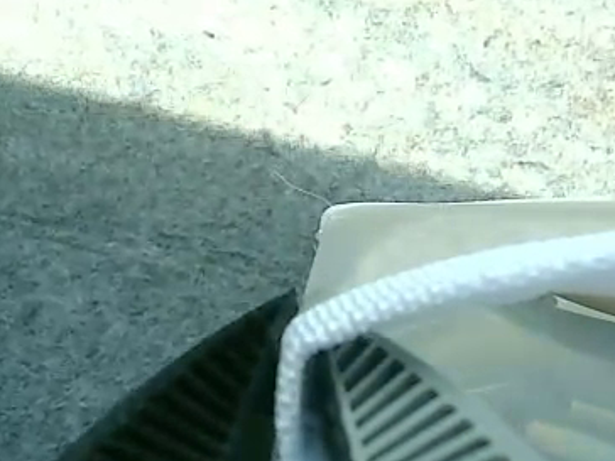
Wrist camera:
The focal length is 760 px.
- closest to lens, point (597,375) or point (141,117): point (597,375)
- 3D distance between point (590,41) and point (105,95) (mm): 200
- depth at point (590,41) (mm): 310
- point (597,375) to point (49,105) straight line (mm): 234
